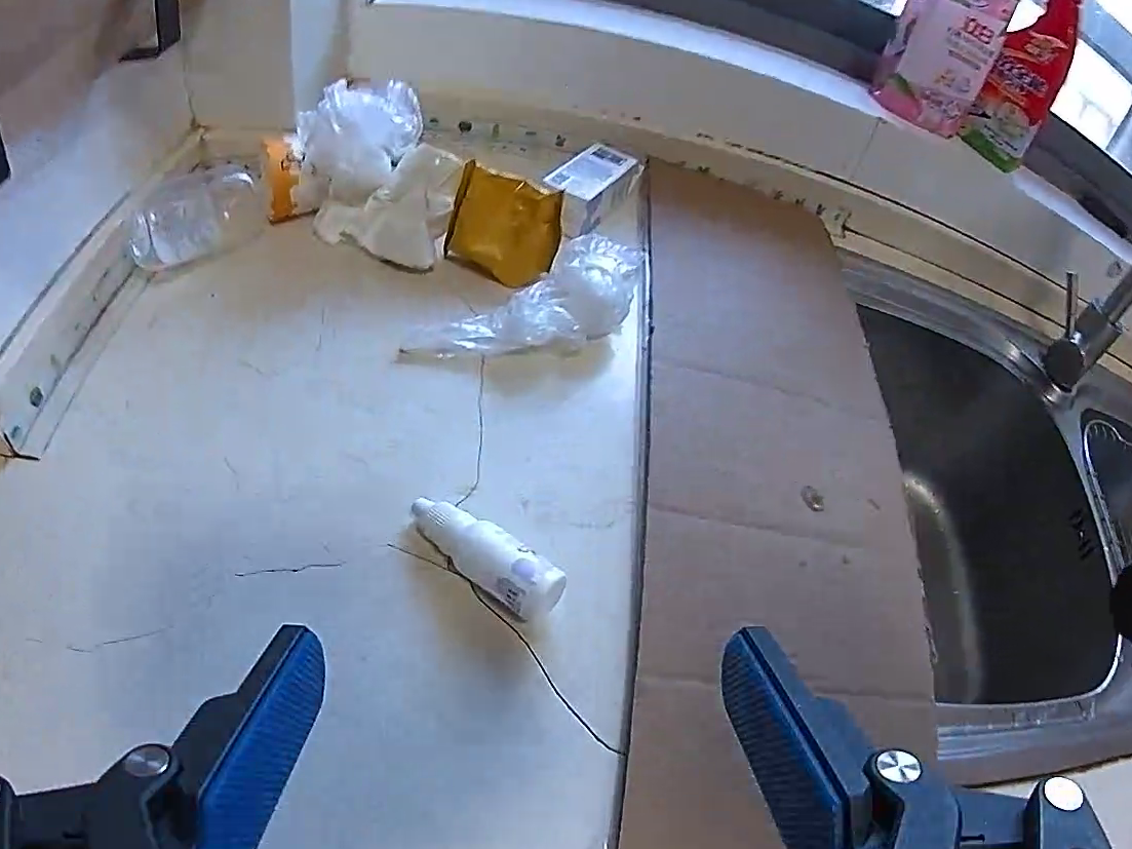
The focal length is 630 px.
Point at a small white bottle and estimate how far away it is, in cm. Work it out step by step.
Pixel: (489, 560)
Edge pixels: (411, 508), (556, 605)
Apparent size = sqrt((556 - 411)**2 + (605 - 508)**2) = 174 px
Physical size ~ 7.5 cm
Distance = focal length * physical size / apparent size = 630 * 7.5 / 174 = 27.2 cm
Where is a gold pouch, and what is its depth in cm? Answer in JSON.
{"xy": [499, 229], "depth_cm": 35.3}
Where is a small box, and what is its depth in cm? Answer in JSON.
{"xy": [593, 183], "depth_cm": 38.9}
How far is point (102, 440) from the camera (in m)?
0.27
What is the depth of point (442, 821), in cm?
21.0
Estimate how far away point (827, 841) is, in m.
0.07
